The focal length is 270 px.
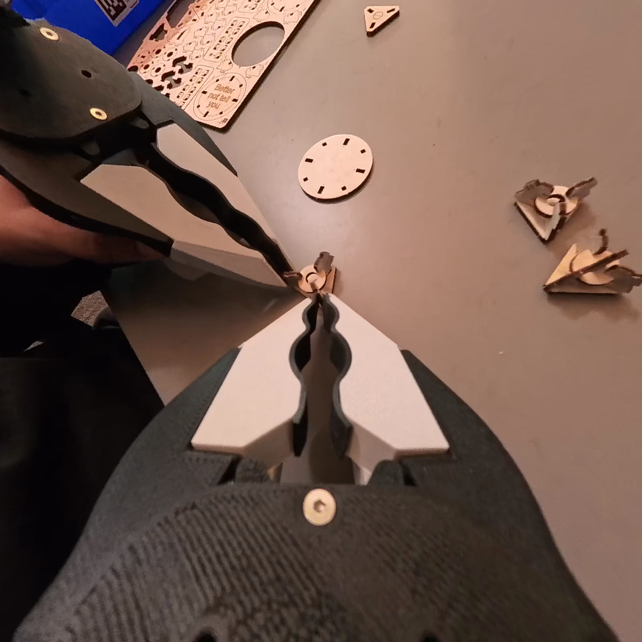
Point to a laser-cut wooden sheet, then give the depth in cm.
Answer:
[215, 59], 25.6 cm

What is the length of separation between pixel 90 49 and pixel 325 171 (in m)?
0.130

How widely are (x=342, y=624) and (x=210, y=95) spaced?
13.30 inches

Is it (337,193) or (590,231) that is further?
(337,193)

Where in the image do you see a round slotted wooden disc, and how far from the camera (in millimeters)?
(335,167), 188 millimeters

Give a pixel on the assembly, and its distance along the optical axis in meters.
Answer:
(318, 278), 0.166 meters

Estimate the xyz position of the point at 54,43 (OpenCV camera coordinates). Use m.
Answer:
(-0.118, -0.123, 0.119)

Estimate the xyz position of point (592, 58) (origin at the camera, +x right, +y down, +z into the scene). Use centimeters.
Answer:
(16.2, -15.7, 16.1)

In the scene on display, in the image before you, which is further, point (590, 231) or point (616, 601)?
point (590, 231)

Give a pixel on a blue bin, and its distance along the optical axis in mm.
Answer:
(69, 17), 275 mm

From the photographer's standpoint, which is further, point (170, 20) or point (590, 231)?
point (170, 20)

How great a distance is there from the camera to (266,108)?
0.225m

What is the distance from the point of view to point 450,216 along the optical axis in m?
0.160

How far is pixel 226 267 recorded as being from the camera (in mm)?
142

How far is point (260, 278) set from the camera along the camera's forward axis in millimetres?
153

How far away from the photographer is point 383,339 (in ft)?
0.326

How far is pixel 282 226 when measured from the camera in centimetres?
19.0

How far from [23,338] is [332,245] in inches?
10.40

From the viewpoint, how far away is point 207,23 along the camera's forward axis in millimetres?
275

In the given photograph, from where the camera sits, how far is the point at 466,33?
0.623 feet

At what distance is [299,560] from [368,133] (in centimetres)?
22.9
